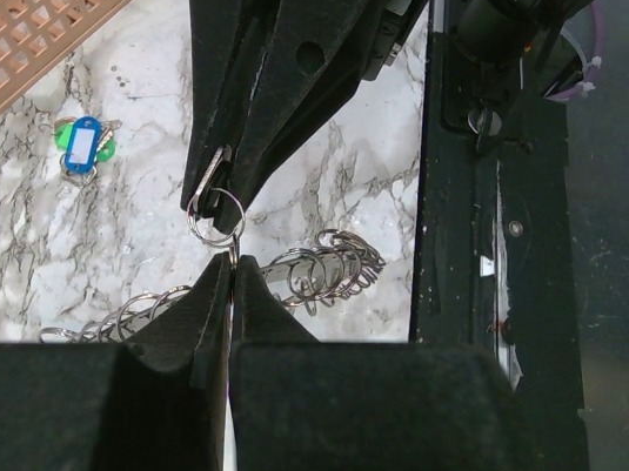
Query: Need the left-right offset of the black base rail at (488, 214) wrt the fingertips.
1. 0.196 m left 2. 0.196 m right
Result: 2
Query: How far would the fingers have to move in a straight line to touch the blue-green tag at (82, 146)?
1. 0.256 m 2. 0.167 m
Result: 1
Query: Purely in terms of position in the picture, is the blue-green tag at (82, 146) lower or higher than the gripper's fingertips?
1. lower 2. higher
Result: 2
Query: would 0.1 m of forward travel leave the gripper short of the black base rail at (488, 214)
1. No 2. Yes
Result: 2
